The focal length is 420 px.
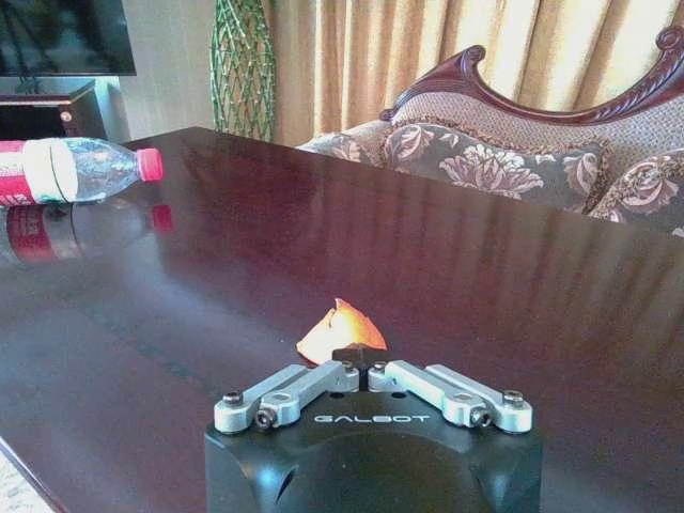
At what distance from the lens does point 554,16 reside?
174.1cm

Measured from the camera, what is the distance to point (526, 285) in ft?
1.01

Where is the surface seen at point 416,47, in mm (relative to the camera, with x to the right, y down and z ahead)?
(398, -1073, 2103)

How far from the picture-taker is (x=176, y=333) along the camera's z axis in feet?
0.85

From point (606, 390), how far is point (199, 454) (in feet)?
0.70

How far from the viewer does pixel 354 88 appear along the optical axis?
2.31 metres

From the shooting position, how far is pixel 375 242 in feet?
1.18

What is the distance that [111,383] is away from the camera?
0.743 feet

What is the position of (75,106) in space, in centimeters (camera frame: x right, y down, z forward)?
(-125.2, -73.1, 197.6)

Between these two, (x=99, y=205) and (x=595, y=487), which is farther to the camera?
(x=99, y=205)

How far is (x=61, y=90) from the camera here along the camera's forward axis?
7.059 feet

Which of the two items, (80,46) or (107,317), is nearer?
(107,317)

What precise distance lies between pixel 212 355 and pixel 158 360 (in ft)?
0.10

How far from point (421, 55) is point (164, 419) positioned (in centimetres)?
223.8

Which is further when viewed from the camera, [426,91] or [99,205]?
[426,91]

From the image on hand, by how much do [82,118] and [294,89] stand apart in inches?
45.96

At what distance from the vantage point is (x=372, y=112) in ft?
7.72
